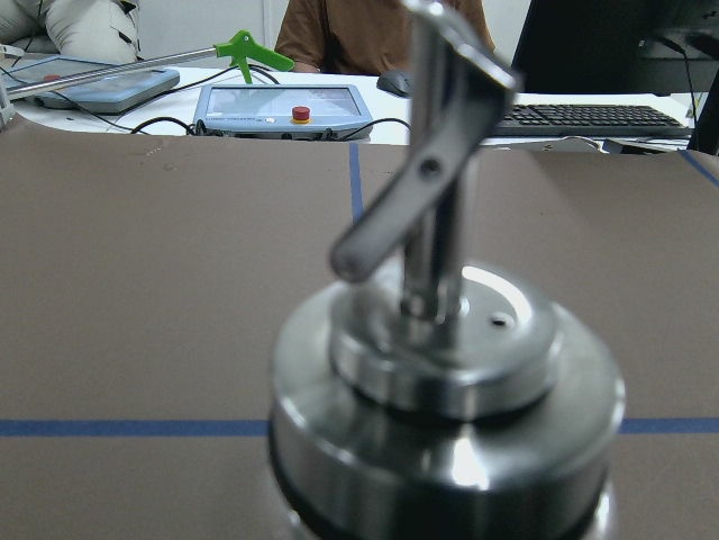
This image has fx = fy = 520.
Input: What depth would a depth sensor at the camera report for the point at x=9, y=280? Measure in mm.
Output: Somewhere near 357 mm.
Input: depth check: the point at x=655, y=372 vs the point at x=101, y=438, which is farther
Output: The point at x=655, y=372 is deeper.
Input: For this image, determine the depth of the point at x=631, y=342. Measure in mm.
Output: Close to 346 mm.
